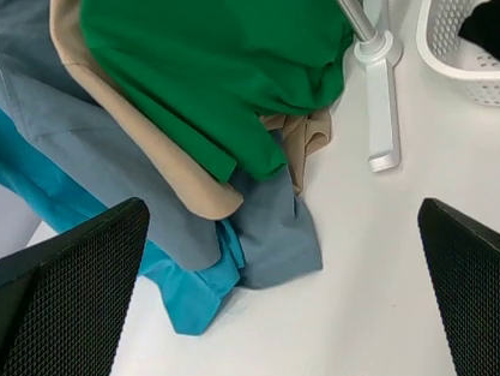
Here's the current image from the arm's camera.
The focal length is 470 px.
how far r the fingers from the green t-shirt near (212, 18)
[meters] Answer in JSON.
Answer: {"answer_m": 0.360}
